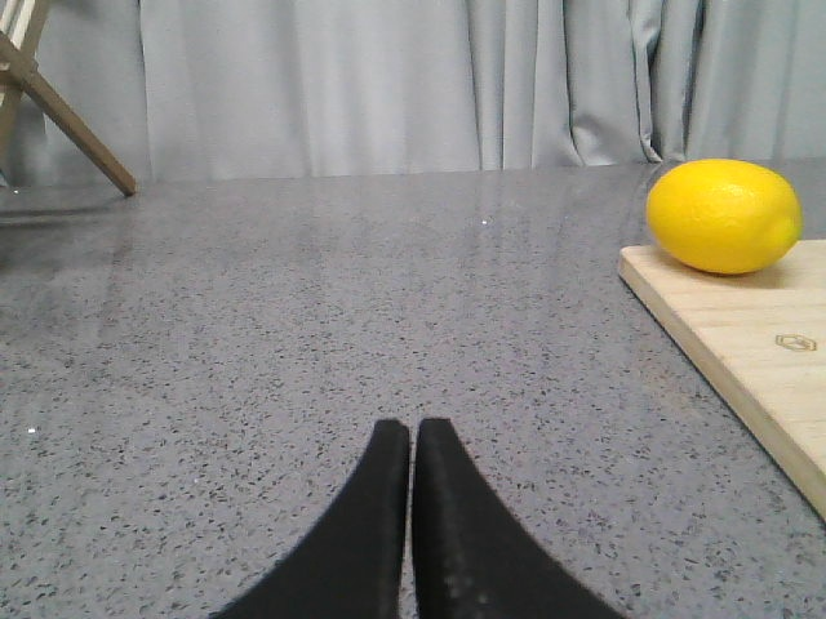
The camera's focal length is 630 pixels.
From the tips of the fingers, how far is it to the lemon?
0.286 m
